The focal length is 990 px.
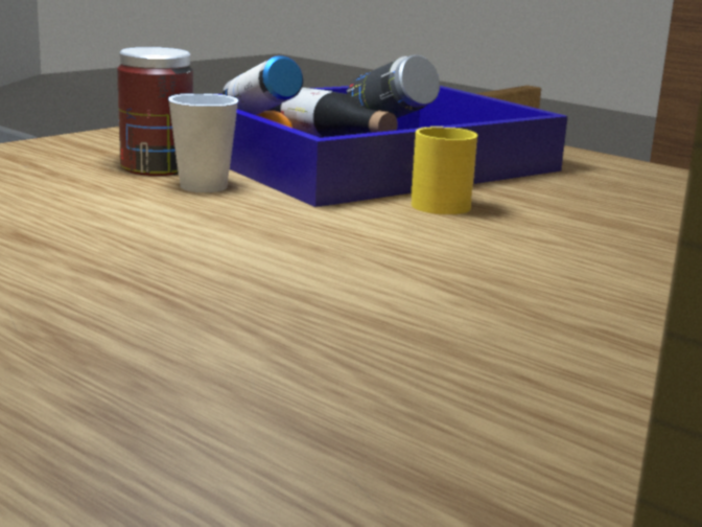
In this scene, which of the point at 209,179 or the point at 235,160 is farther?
the point at 235,160

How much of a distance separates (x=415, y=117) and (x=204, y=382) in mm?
924

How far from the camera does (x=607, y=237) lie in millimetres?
1044

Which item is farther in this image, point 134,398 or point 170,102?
point 170,102

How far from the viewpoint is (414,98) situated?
1274 millimetres

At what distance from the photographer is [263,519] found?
527 millimetres

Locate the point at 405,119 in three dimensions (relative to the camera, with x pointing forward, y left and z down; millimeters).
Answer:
(1517, -84, -220)

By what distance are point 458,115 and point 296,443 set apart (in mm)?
937

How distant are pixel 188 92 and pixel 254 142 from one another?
0.098m

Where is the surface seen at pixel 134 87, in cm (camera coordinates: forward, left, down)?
(115.9, 25.2, -20.4)

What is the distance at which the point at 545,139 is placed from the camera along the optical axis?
1.291m

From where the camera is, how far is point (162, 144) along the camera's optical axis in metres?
1.180

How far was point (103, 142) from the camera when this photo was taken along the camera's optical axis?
4.452ft

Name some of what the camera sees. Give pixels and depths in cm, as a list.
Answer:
- bottle [333,115]: 123.2 cm
- can [265,85]: 117.1 cm
- jar [150,108]: 116.3 cm

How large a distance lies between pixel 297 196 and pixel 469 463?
1.928ft

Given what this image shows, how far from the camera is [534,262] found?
95.3cm

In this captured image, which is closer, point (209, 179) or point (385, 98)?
point (209, 179)

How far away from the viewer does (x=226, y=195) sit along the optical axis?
1134 millimetres
